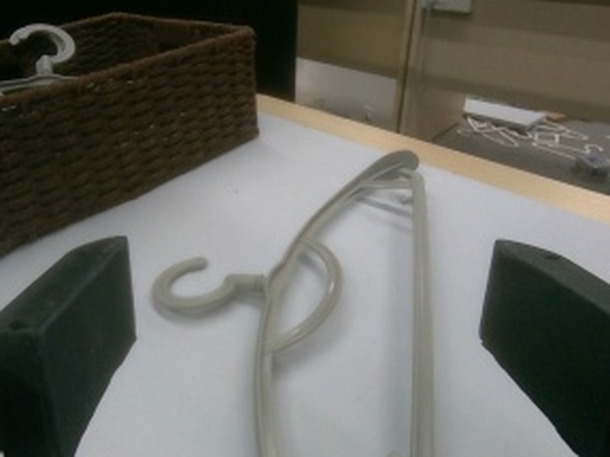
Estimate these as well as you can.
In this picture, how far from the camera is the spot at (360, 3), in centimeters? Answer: It's roughly 180.0 centimeters from the lens.
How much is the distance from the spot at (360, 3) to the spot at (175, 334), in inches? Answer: That's roughly 70.7 inches.
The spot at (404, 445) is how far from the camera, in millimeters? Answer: It's roughly 239 millimeters from the lens.
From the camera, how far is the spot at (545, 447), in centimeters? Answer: 24.0 centimeters or so.
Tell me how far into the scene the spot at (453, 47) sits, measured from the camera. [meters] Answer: Maybe 1.660 meters.
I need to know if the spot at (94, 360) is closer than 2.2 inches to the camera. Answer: No
